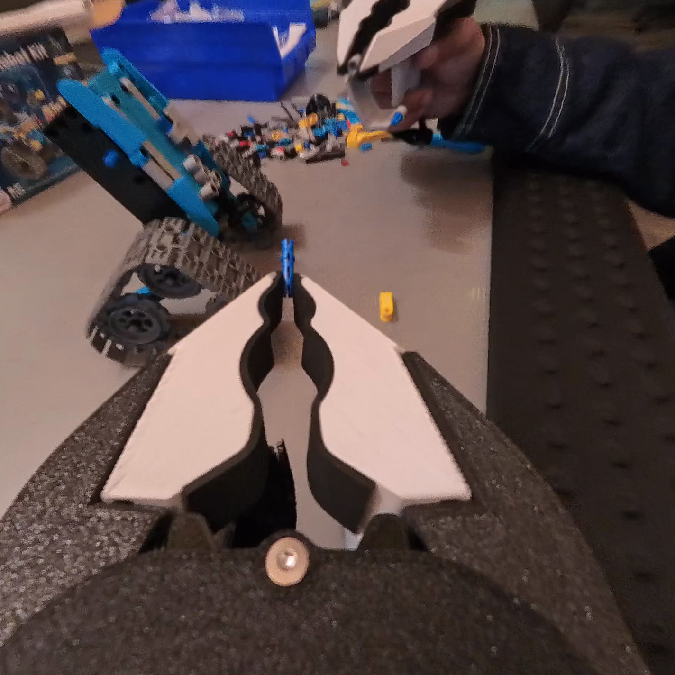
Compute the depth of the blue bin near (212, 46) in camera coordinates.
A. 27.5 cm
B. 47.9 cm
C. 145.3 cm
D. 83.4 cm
B
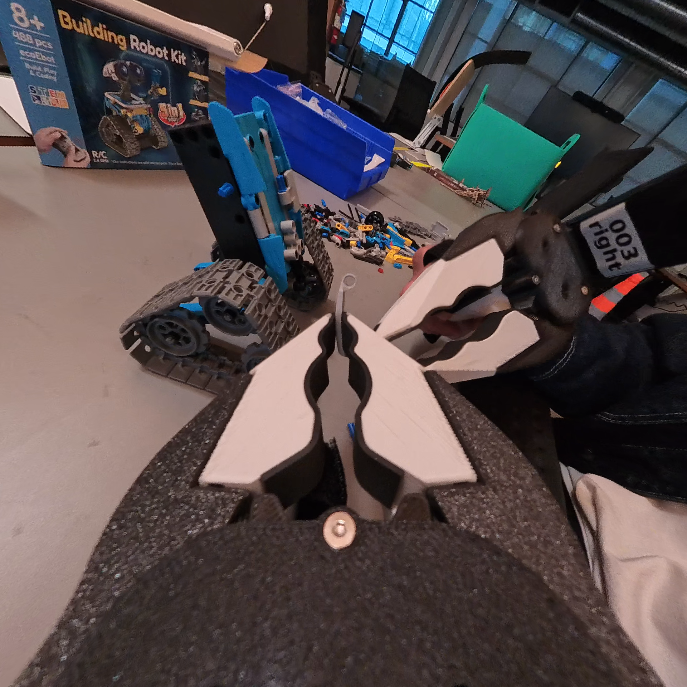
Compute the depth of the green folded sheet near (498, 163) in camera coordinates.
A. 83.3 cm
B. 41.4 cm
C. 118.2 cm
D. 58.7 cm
C
